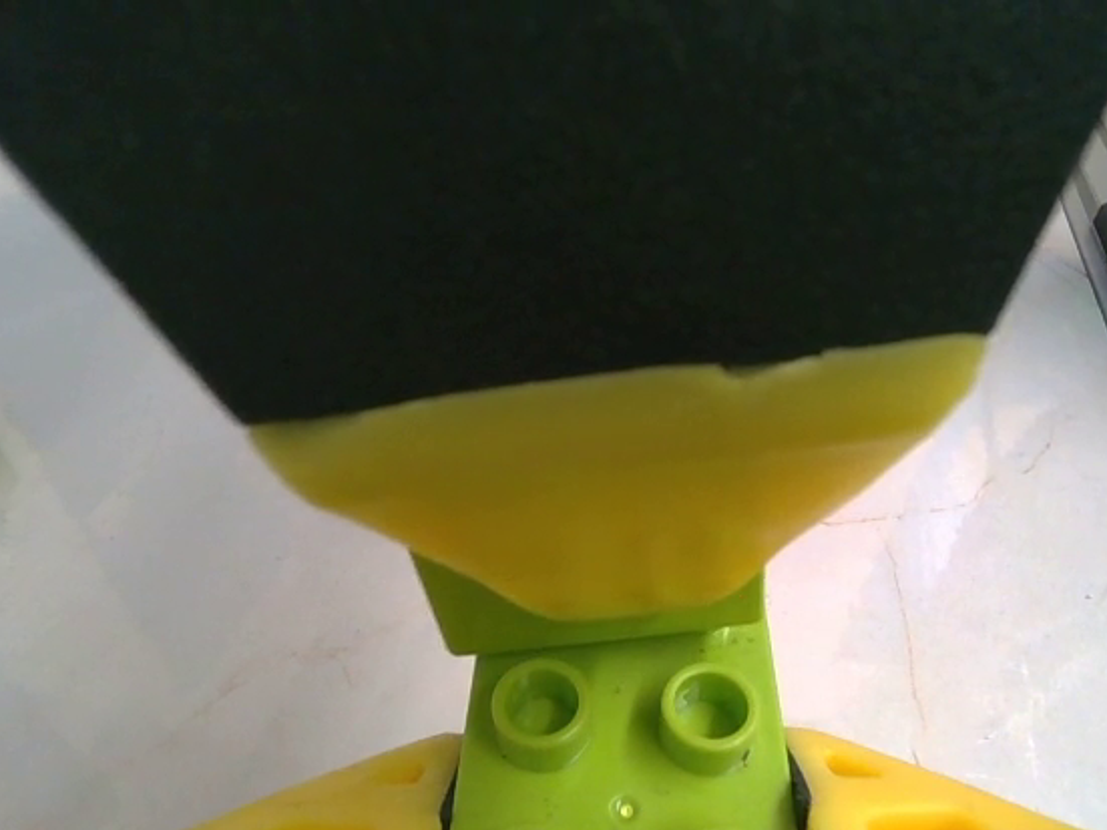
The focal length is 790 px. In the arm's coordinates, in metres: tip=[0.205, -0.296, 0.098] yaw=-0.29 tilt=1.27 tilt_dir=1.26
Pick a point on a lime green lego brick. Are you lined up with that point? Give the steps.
Lime green lego brick: at (621, 828)
Where the gripper would land if lowered straight down: (624, 775)
Error right in the image ≈ -0.002 m
Error up in the image ≈ -0.015 m
Image right, in the arm's axes = (cos(yaw), sin(yaw)) = (cos(-0.29), sin(-0.29)) = (0.958, -0.286)
Image up, in the arm's axes = (-sin(yaw), cos(yaw)) = (0.286, 0.958)
Move = error right × image right + error up × image up = -0.002 × (0.958, -0.286) + (-0.015) × (0.286, 0.958) = (-0.006, -0.014) m
New position = tip + move = (0.205, -0.296) + (-0.006, -0.014) = (0.199, -0.310) m
Distance to move = √((-0.006)² + (-0.014)²) = 0.015 m
Lined up (within 0.02 m)? 0.015 < 0.02, so yes
